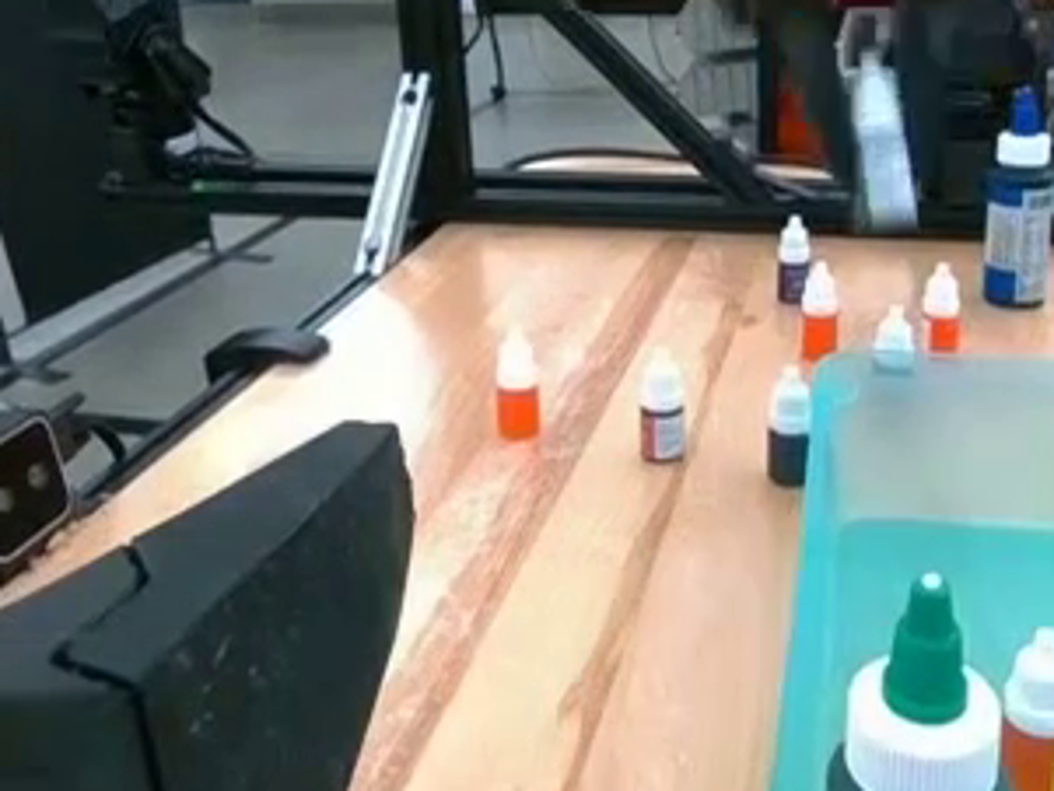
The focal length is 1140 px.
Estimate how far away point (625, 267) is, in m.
0.707
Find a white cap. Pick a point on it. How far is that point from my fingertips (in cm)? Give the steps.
Where the fingertips would meet: at (746, 448), depth ~ 10.9 cm
White cap: at (1038, 691), depth ~ 29.0 cm
Ahead = object depth - fingertip depth = 29.0 - 10.9 = 18.1 cm
Right of the fingertips ~ 9.3 cm
Down from the fingertips ~ 9.4 cm
Distance = sqrt(ahead**2 + right**2 + down**2) = sqrt(18.1**2 + 9.3**2 + 9.4**2) = 22.4 cm
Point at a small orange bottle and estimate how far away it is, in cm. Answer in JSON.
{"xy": [516, 355], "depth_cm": 50.1}
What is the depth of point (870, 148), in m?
0.324
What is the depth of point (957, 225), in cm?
73.7
